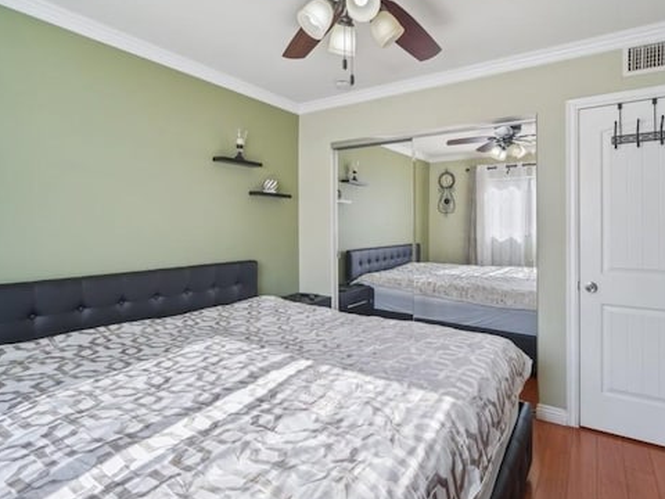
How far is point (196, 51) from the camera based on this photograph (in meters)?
2.56

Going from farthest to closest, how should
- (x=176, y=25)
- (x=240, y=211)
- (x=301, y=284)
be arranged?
(x=301, y=284) → (x=240, y=211) → (x=176, y=25)

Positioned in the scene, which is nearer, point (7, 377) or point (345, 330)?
point (7, 377)

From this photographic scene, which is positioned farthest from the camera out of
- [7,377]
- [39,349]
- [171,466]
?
[39,349]

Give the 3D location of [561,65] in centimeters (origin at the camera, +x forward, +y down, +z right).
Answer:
(224, -126, 158)

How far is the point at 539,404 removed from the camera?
2457 millimetres

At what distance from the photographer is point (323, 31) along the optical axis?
60.4 inches

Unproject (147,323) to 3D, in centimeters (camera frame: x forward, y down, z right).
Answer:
(226, 43, -107)

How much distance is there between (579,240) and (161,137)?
2.95 metres

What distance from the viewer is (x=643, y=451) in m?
2.04

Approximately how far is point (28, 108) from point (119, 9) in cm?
73

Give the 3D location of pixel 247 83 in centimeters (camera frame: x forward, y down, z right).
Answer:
(306, -141, -70)

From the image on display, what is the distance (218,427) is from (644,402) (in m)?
2.54

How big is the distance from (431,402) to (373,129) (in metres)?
2.53

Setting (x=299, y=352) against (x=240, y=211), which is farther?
(x=240, y=211)

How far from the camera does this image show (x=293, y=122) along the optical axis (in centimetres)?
355

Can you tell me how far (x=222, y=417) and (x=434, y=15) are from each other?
2226 mm

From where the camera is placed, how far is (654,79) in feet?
6.40

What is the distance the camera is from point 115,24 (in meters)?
2.25

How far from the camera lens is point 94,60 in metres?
2.28

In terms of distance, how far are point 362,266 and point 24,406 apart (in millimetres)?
2515

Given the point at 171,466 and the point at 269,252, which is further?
the point at 269,252

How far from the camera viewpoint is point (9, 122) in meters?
2.02
